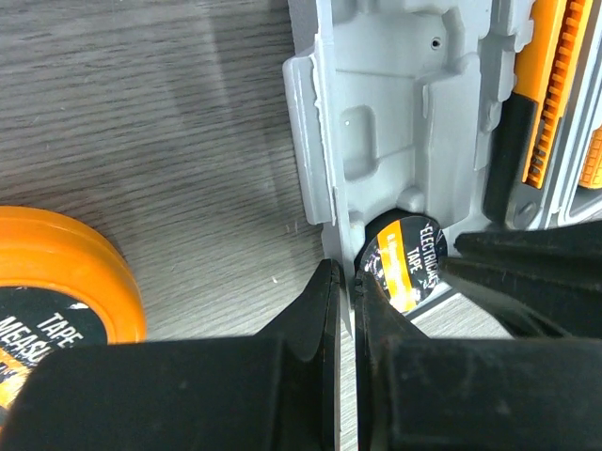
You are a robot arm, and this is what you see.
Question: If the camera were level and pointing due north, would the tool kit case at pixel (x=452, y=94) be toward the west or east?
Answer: east

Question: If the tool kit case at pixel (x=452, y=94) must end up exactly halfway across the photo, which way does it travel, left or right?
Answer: left

